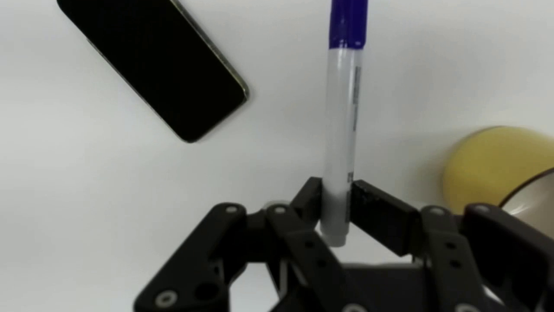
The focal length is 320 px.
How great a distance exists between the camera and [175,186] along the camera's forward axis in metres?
0.297

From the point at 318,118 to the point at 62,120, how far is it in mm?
225

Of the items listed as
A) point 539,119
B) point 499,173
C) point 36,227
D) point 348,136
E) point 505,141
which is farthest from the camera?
point 36,227

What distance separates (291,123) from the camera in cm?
26.2

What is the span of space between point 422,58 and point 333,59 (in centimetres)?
12.6

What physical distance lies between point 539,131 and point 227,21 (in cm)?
25.2

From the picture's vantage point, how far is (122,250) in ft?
1.098

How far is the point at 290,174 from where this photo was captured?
28.1cm

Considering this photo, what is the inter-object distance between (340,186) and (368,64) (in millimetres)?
126

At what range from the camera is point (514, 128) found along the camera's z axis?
23.8cm

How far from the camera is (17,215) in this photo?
329mm

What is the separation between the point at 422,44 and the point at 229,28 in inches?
5.57

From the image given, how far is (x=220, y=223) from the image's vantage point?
0.112 meters

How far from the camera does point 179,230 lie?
12.46 inches

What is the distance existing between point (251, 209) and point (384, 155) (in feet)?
0.425

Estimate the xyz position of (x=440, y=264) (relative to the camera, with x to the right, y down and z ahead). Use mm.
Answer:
(45, 29, 88)

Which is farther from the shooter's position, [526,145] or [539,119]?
[539,119]

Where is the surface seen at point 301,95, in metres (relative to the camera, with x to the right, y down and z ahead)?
(0.018, -0.050, 0.252)

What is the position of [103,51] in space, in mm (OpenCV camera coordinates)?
(-134, -82, 244)

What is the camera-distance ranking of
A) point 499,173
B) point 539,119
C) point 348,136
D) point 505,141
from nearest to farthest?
point 348,136 < point 499,173 < point 505,141 < point 539,119

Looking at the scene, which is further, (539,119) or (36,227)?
(36,227)

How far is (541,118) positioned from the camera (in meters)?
0.240
